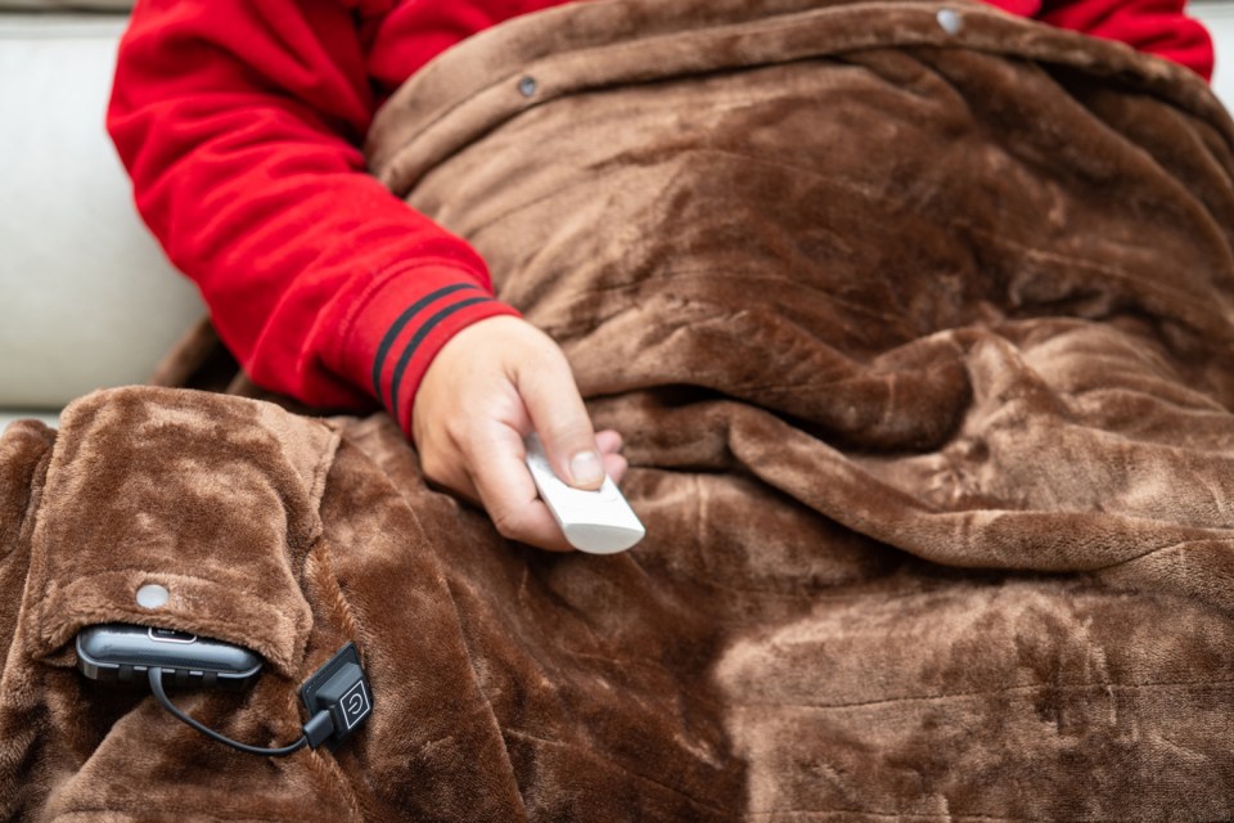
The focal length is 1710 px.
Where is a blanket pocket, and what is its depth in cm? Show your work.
Pixel: (179, 521)
Opposite edges: (32, 544), (320, 495)
Span in pixels = √((320 − 32)² + (544 − 495)²) = 292 px
True span ≈ 13.3 cm
Depth = focal length × true span / span in pixels = 1710 × 13.3 / 292 = 77.9 cm
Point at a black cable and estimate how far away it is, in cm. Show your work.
Pixel: (215, 734)
Opposite edges: (151, 689), (298, 750)
Span in pixels = √((298 − 151)² + (750 − 689)²) = 159 px
True span ≈ 6.9 cm
Depth = focal length × true span / span in pixels = 1710 × 6.9 / 159 = 74.2 cm
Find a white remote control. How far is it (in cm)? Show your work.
Pixel: (585, 508)
Opposite edges: (525, 443), (631, 545)
Span in pixels = √((631 − 525)² + (545 − 443)²) = 147 px
True span ≈ 7.4 cm
Depth = focal length × true span / span in pixels = 1710 × 7.4 / 147 = 86.1 cm
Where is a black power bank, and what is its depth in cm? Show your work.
Pixel: (163, 653)
Opposite edges: (77, 647), (260, 668)
Span in pixels = √((260 − 77)² + (668 − 647)²) = 184 px
True span ≈ 7.9 cm
Depth = focal length × true span / span in pixels = 1710 × 7.9 / 184 = 73.4 cm
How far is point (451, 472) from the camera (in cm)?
92.8
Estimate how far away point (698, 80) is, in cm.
107.8
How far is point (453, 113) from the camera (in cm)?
110.3
